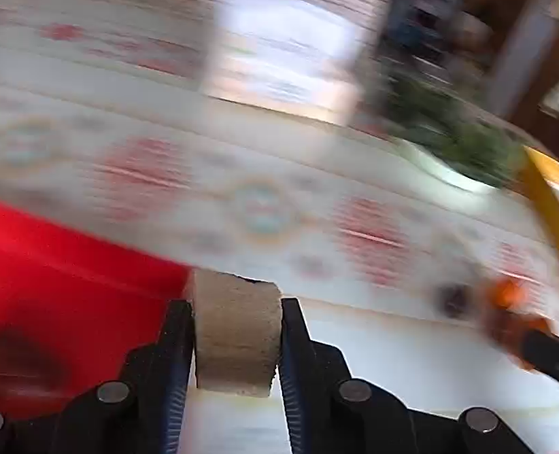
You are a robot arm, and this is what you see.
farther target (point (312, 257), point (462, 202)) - point (462, 202)
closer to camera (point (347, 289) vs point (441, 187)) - point (347, 289)
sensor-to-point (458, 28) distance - 332.9 cm
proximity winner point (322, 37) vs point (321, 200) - point (321, 200)
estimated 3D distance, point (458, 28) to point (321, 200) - 385.8 cm
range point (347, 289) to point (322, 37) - 26.0 cm
